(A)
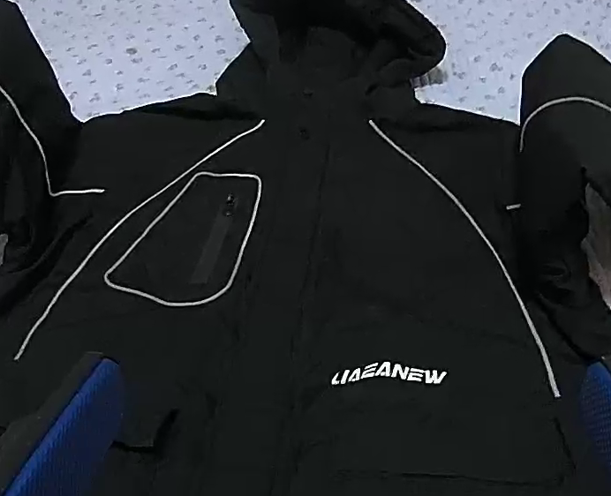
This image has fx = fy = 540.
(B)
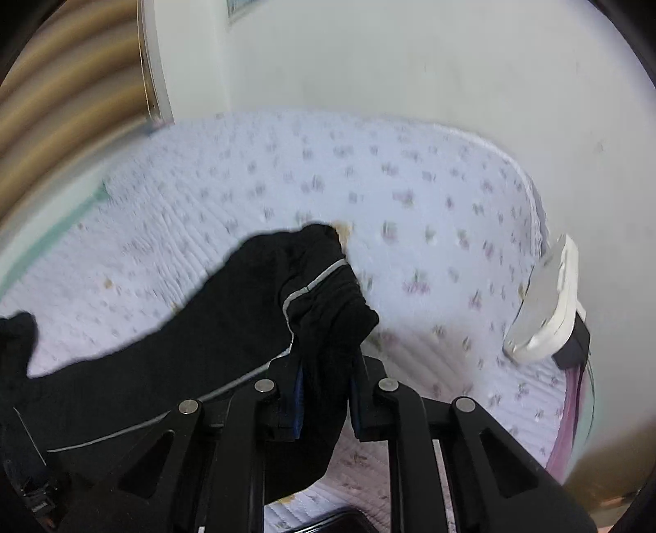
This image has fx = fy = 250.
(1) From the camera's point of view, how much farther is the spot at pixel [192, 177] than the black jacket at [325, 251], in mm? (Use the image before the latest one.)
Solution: Roughly 88mm
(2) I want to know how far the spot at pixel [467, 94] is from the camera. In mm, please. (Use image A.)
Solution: Roughly 610mm
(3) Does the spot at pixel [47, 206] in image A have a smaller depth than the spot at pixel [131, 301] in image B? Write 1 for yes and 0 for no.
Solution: 0
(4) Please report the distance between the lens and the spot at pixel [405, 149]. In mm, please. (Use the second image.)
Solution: Roughly 255mm
